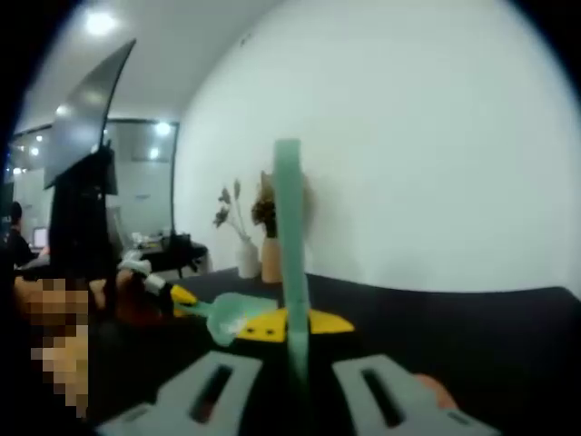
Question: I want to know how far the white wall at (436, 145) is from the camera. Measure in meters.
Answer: It's about 0.346 meters away.

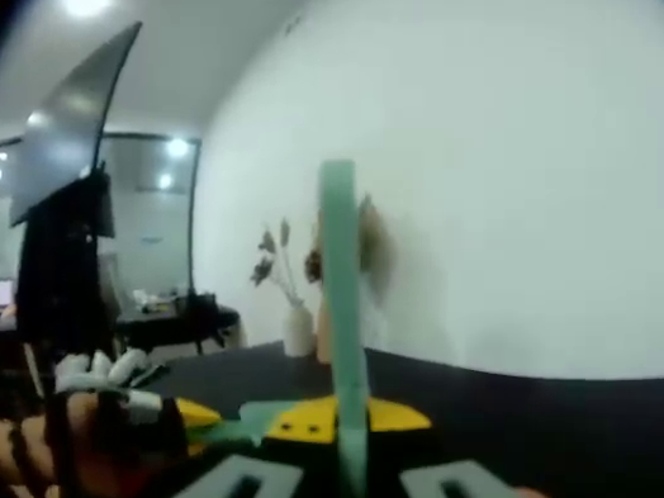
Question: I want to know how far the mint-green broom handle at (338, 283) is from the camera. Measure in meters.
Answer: It's about 0.074 meters away.

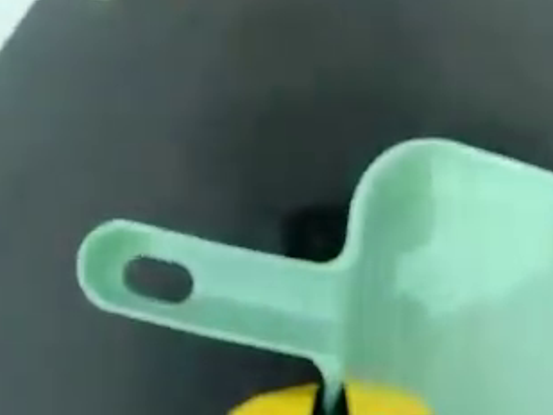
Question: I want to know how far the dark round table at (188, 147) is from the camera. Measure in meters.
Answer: It's about 0.190 meters away.

